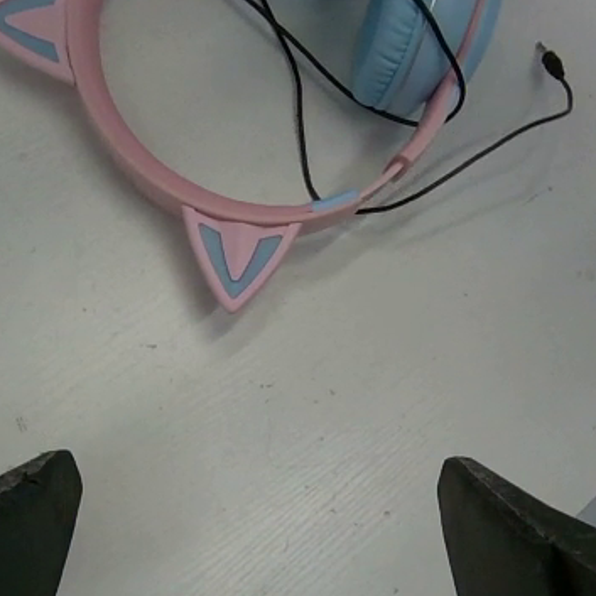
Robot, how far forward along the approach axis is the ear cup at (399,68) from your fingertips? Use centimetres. 22.9 cm from the fingertips.
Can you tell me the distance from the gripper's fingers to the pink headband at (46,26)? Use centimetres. 24.3 cm from the fingertips.
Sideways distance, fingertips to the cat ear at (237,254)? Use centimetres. It comes to 1.5 cm to the left.
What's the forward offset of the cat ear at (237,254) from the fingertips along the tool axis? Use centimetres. 15.4 cm more.
